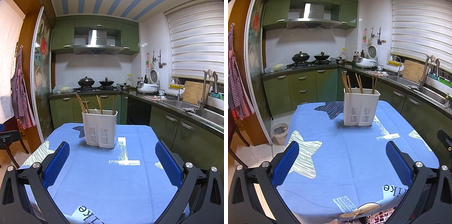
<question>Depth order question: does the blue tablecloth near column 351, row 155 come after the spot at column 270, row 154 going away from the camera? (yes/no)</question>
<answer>No.</answer>
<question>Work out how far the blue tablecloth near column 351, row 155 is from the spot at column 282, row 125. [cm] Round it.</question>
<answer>123</answer>
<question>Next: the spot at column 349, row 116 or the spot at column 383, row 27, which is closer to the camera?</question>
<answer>spot at column 349, row 116</answer>
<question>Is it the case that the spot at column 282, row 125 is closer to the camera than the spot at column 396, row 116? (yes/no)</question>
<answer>No.</answer>
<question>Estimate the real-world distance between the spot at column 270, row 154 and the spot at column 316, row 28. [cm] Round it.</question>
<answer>233</answer>
